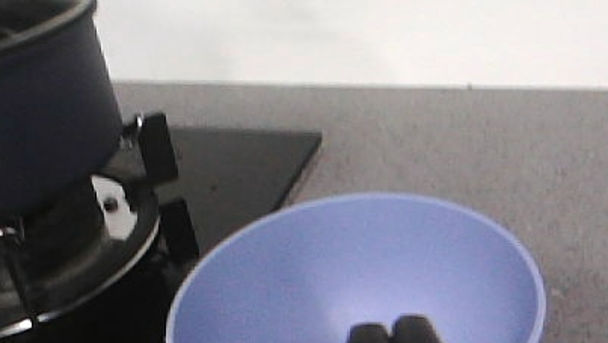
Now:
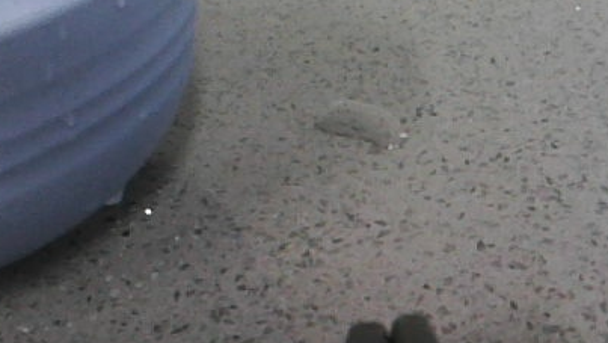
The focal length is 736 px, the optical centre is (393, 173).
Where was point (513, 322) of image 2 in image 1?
out of view
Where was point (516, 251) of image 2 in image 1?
out of view
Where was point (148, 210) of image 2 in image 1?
out of view
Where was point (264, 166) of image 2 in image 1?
out of view
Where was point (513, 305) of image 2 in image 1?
out of view
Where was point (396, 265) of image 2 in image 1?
out of view
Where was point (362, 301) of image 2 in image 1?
out of view
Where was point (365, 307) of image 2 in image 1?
out of view
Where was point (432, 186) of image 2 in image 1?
out of view
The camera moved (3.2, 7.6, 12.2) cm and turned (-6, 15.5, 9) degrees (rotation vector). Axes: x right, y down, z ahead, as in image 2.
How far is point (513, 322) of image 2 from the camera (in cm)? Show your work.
Same point in image 1: out of view, so can't triangulate
Depth ≈ 16.3 cm
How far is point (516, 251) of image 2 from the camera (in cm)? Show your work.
Same point in image 1: out of view, so can't triangulate
Depth ≈ 18.1 cm
